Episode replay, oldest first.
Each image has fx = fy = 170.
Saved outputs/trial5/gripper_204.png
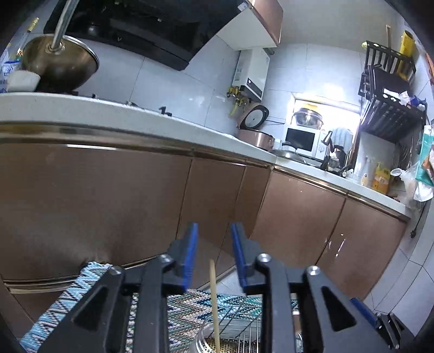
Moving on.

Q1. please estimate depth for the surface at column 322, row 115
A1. 47.8 inches

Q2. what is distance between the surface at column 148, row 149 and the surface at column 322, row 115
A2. 60.7 inches

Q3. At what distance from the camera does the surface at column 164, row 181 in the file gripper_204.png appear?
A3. 15.3 inches

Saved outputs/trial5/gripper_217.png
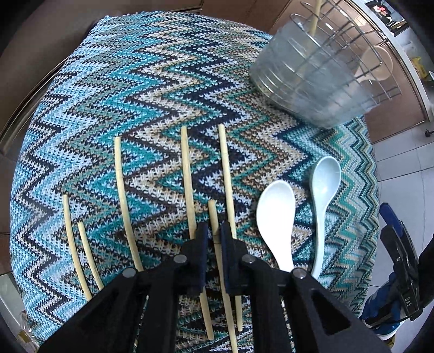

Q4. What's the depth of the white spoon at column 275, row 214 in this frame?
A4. 5.1 inches

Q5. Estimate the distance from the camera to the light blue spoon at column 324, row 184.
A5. 5.9 inches

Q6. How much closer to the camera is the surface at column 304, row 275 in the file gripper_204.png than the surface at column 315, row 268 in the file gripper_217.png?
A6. 2.5 inches

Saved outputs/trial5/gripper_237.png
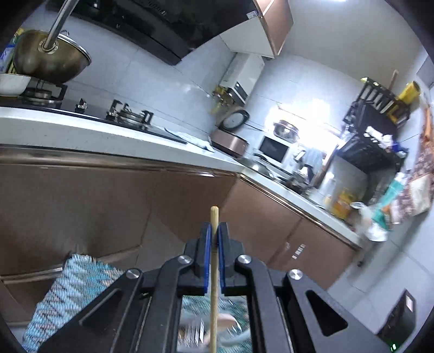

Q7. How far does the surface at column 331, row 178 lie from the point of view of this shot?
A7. 47.0 inches

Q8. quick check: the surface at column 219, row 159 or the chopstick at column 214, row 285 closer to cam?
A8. the chopstick at column 214, row 285

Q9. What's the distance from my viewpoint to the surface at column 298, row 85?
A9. 51.5 inches

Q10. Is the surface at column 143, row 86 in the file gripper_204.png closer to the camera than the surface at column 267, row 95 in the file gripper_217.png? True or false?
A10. false

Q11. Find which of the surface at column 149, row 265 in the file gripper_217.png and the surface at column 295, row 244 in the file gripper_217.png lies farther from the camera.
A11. the surface at column 295, row 244 in the file gripper_217.png

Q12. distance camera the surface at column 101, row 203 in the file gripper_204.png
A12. 10.9 inches

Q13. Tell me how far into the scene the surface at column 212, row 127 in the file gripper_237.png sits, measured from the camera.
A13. 59.0 inches

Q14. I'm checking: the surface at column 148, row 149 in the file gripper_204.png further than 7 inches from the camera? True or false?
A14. true

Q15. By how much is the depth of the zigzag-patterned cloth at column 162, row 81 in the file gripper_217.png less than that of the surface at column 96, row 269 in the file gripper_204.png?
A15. 5.0 inches

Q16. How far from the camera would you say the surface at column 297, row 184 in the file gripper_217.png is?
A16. 6.1 inches

